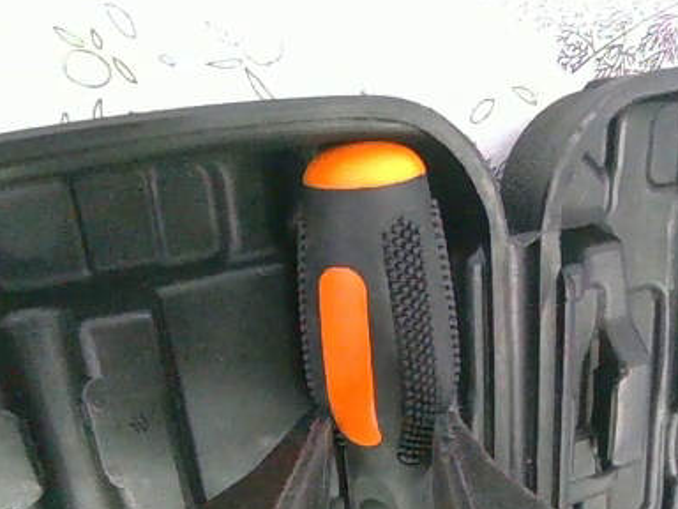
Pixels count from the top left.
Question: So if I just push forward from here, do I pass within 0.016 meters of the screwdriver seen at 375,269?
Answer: no

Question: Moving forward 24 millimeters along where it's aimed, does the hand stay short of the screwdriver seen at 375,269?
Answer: no

